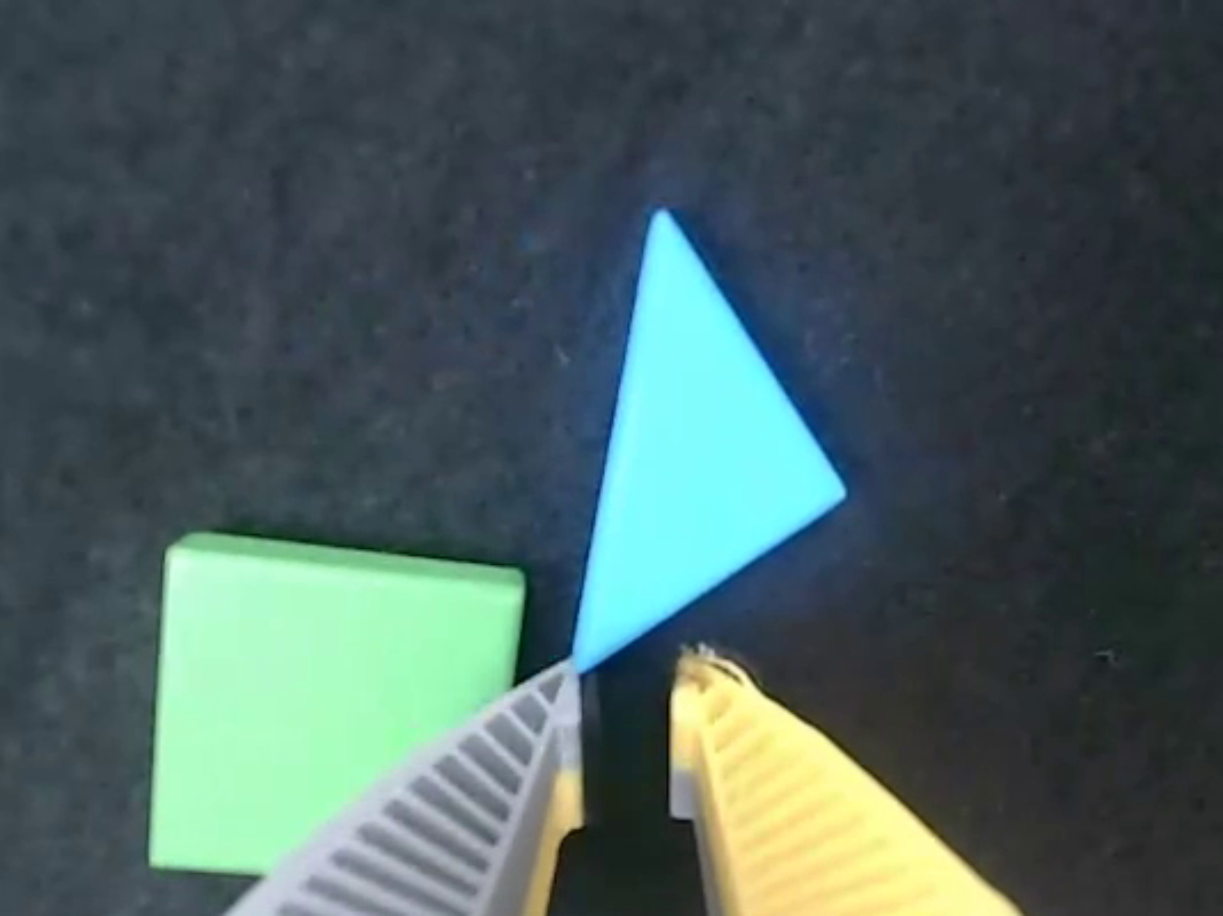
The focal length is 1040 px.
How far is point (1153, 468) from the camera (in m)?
0.119
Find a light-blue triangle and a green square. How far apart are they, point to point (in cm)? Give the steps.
Light-blue triangle: pixel (690, 433), depth ≈ 10.5 cm
Green square: pixel (324, 695), depth ≈ 10.9 cm
Offset in the image plane ≈ 4.7 cm
Depth offset = 10.9 − 10.5 = 0.4 cm
Total distance = √(offset in the image plane² + depth offset²) = √(4.7² + 0.4²) = 4.7 cm
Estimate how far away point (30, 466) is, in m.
0.108
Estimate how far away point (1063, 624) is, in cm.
12.3
